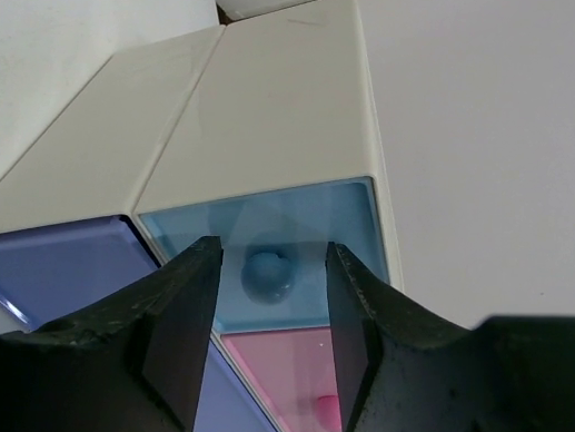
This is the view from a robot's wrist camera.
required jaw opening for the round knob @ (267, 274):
2 cm
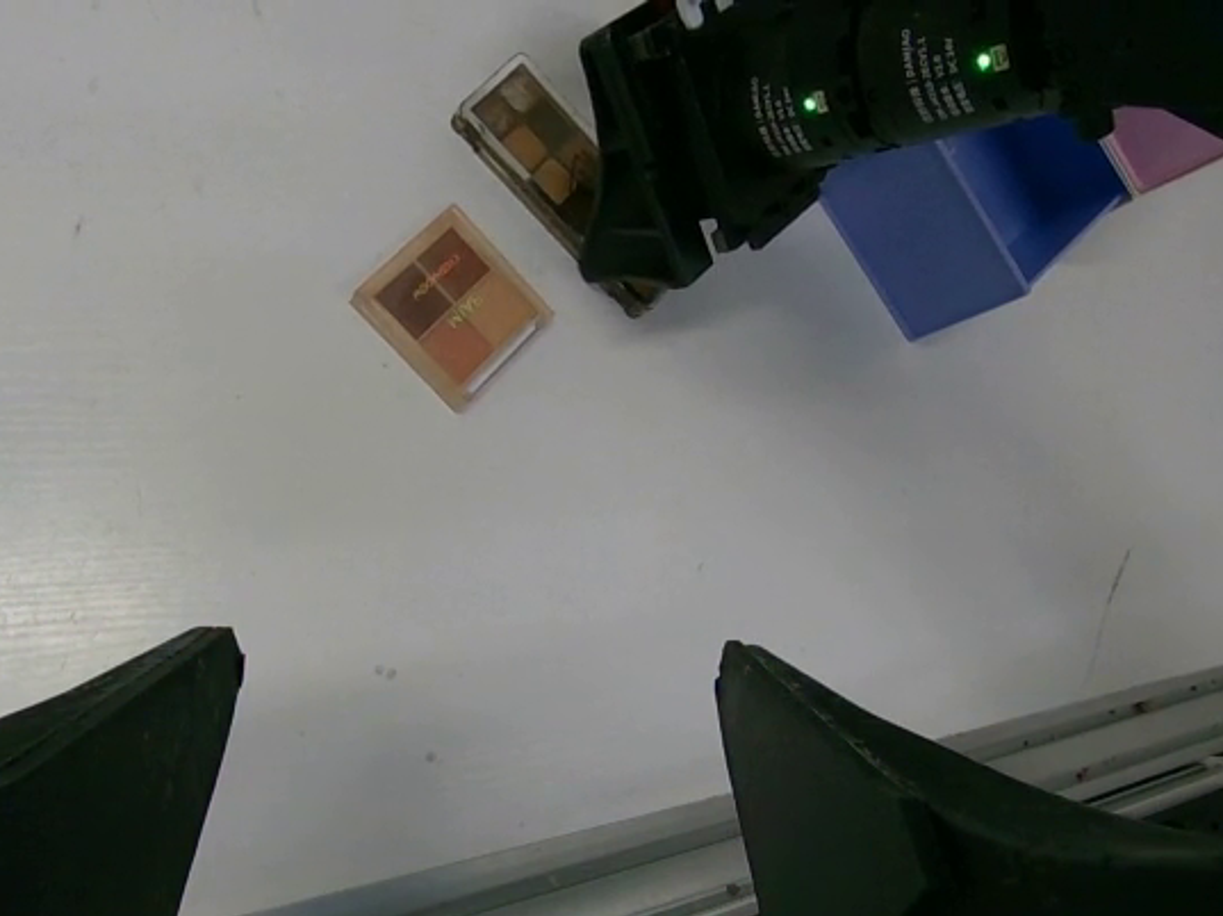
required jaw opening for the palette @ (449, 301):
7 cm
